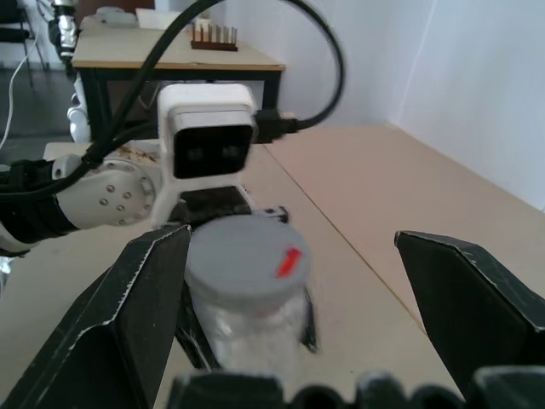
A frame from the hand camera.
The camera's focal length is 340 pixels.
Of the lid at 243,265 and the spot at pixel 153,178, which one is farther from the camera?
spot at pixel 153,178
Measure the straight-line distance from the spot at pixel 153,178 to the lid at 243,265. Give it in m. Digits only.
0.157
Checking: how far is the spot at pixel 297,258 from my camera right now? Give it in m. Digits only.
0.125
